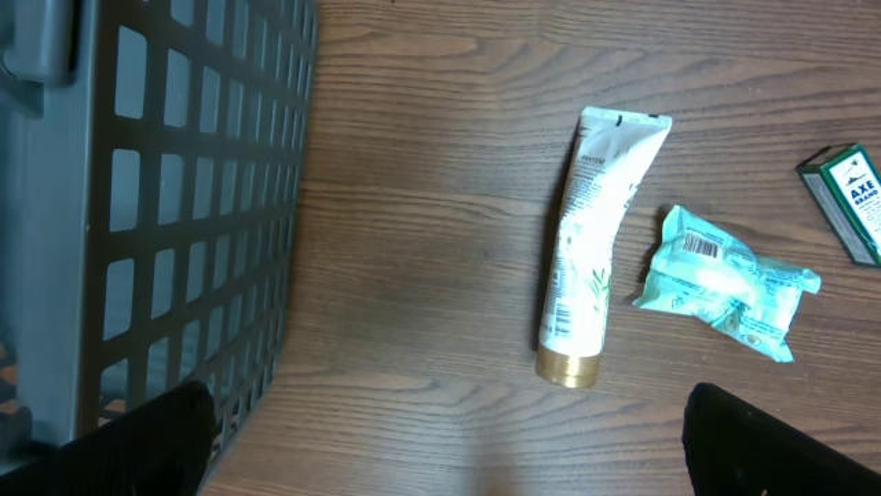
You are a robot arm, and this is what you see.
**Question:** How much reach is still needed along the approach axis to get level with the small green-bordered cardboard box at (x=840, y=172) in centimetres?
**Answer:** roughly 24.1cm

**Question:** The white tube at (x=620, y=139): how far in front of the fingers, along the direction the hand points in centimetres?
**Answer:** roughly 24.0cm

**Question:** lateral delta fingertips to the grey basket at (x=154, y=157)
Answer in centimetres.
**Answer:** 10.0cm to the left

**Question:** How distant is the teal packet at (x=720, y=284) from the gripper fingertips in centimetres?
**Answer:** roughly 30.4cm

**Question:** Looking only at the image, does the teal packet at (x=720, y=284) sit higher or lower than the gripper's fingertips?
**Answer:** higher

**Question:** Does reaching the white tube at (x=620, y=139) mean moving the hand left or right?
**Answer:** right

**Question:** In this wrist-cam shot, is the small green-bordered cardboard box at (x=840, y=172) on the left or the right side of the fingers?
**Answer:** right

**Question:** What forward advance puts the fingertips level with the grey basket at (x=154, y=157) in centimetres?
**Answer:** roughly 8.2cm

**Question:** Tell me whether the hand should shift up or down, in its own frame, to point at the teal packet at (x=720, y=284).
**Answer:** down

